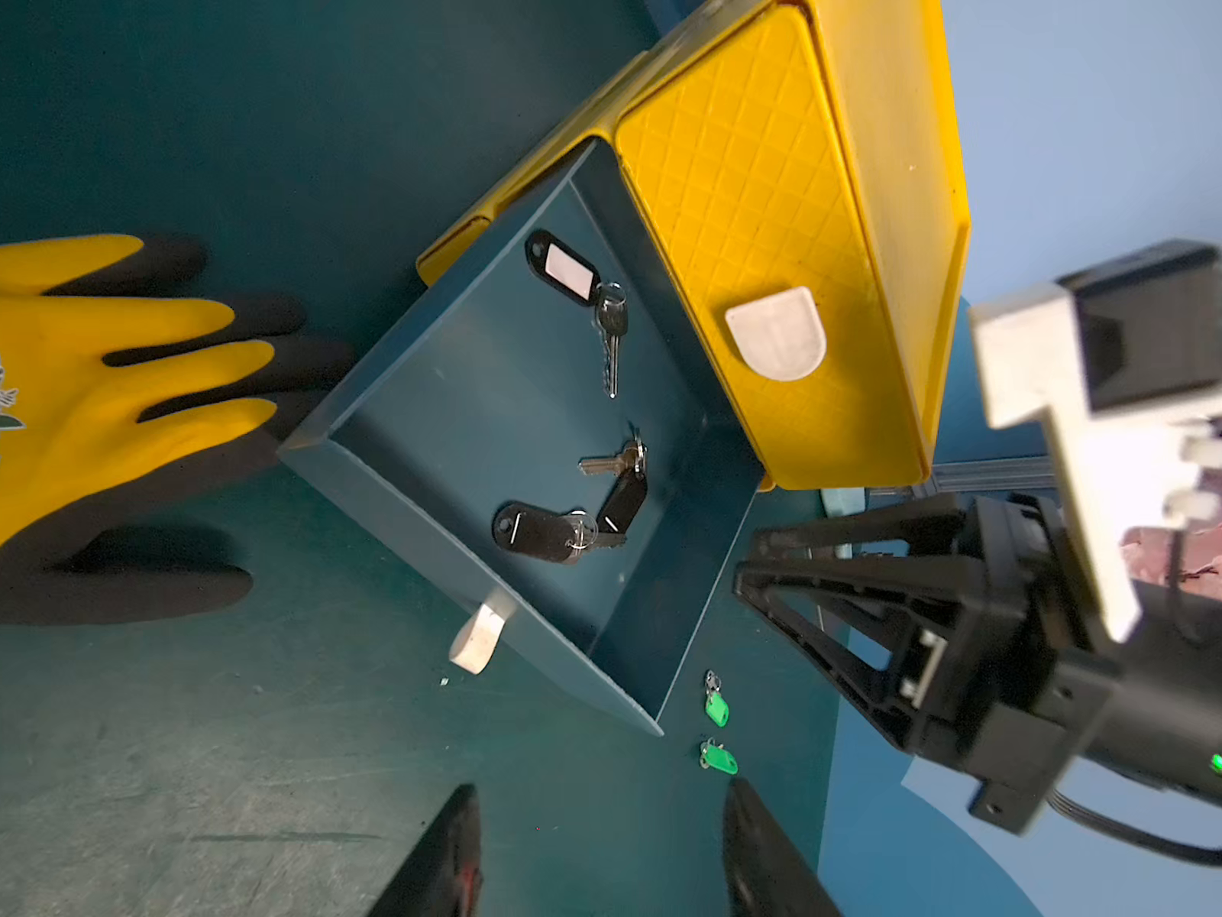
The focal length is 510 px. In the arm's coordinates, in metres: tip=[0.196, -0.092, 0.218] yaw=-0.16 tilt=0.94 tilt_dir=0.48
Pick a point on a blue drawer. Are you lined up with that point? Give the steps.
Blue drawer: at (463, 418)
Where the gripper would land, going straight down: (274, 622)
Error right in the picture ≈ 0.045 m
Error up in the picture ≈ 0.083 m
Picture right, in the arm's axes = (cos(yaw), sin(yaw)) = (cos(-0.16), sin(-0.16)) = (0.987, -0.159)
Picture up, in the arm's axes = (-sin(yaw), cos(yaw)) = (0.159, 0.987)
Move = error right * picture right + error up * picture up = 0.045 * (0.987, -0.159) + 0.083 * (0.159, 0.987) = (0.058, 0.075) m
Target = tip + move = (0.196, -0.092) + (0.058, 0.075) = (0.254, -0.017) m
Distance to move = sqrt(0.058^2 + 0.075^2) = 0.095 m
Lined up (within 0.02 m)? 0.095 >= 0.02, so no
